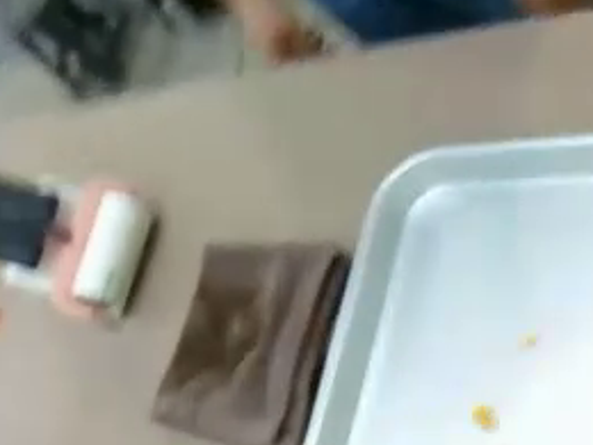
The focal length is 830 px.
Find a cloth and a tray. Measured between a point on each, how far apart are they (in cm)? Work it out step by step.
Cloth: at (240, 382), depth ≈ 61.8 cm
Tray: at (589, 295), depth ≈ 48.3 cm
Gap across the image ≈ 23.1 cm
Depth gap = 61.8 - 48.3 = 13.5 cm
Total distance = sqrt(gap across the image^2 + depth gap^2) = sqrt(23.1^2 + 13.5^2) = 26.8 cm
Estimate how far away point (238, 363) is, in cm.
62.7
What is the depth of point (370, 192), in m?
0.63
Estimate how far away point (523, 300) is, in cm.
51.1
